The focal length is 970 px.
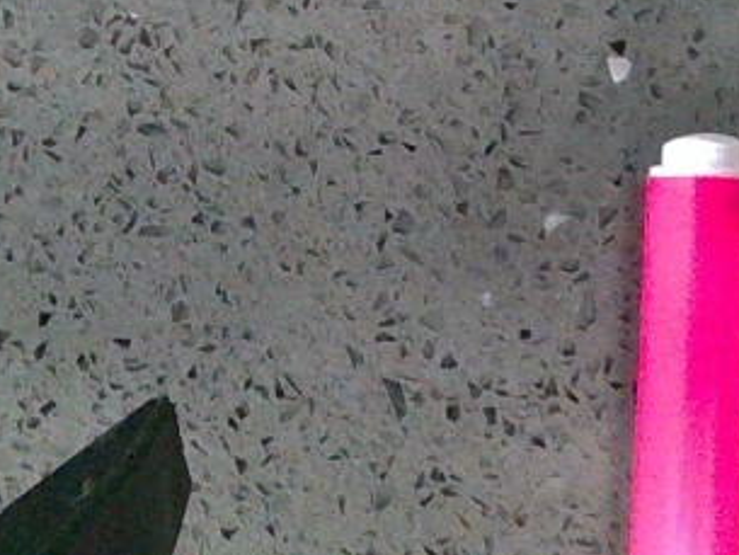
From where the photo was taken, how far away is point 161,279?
5.59 inches

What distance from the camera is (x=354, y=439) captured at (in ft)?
0.46

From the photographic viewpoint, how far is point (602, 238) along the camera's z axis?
0.13 metres

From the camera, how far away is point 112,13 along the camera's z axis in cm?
14.2

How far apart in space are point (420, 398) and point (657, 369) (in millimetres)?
33

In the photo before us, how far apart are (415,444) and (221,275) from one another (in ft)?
0.12

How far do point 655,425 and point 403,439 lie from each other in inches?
1.39

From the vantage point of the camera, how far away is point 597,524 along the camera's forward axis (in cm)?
13.4

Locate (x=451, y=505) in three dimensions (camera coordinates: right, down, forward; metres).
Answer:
(0.012, 0.032, 0.137)

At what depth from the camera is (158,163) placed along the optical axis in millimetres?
142

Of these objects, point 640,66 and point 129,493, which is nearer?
point 129,493

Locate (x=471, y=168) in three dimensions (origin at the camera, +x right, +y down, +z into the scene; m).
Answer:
(0.014, -0.015, 0.135)

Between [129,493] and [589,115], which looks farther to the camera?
[589,115]

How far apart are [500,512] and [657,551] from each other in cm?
2.3

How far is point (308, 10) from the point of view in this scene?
0.14m

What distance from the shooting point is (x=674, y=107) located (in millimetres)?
130

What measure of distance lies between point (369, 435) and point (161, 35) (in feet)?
0.21

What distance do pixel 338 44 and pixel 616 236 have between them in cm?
4.8

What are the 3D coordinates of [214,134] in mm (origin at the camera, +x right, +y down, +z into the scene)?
(-22, -21, 140)

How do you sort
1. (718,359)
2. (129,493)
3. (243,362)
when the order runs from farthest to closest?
(243,362)
(718,359)
(129,493)

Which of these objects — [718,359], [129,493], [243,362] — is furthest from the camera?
[243,362]

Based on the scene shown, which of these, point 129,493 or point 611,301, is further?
point 611,301

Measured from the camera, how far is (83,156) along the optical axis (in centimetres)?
14.3
